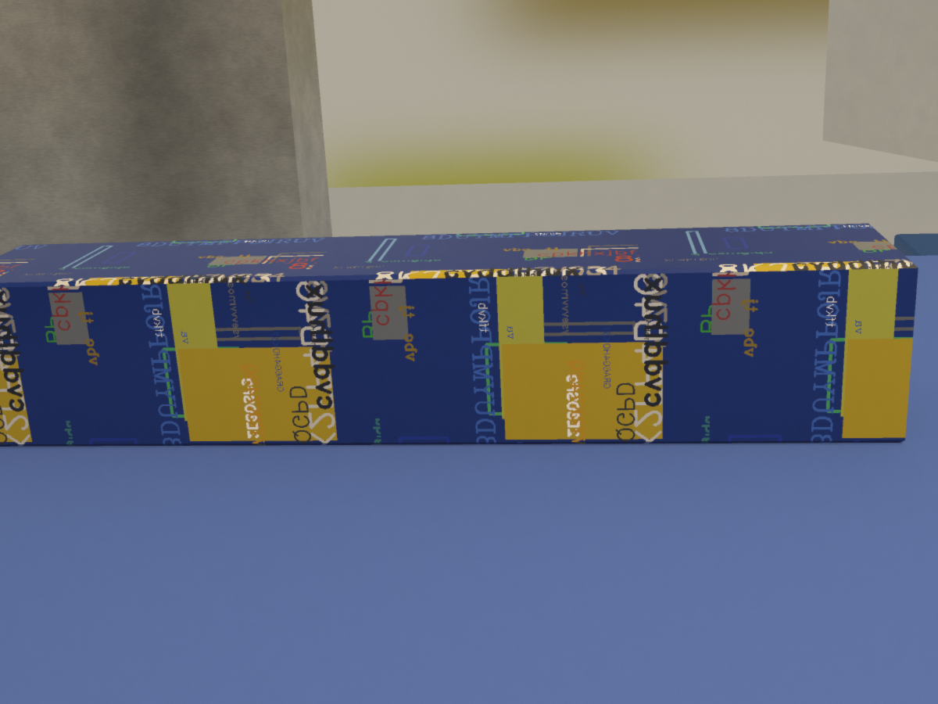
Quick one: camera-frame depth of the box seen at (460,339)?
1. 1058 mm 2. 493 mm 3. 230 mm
3
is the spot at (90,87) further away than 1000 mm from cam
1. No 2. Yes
2
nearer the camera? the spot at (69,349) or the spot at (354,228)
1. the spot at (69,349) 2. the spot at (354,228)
1
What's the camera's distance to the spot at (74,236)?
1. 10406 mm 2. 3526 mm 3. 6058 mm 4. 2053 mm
4
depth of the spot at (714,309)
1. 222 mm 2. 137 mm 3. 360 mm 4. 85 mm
1
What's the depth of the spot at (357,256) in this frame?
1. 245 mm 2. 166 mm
1
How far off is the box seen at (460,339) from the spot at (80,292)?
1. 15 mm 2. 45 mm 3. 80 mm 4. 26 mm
3
